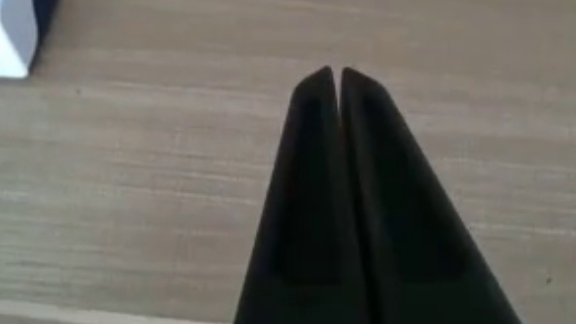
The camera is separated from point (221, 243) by 340 mm.
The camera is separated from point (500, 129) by 374 mm.
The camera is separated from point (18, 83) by 389 mm.
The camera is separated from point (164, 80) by 390 mm.
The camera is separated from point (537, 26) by 411 mm.
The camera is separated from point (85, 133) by 373 mm.
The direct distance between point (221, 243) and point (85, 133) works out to 107 mm.
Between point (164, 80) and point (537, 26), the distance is 240 mm.
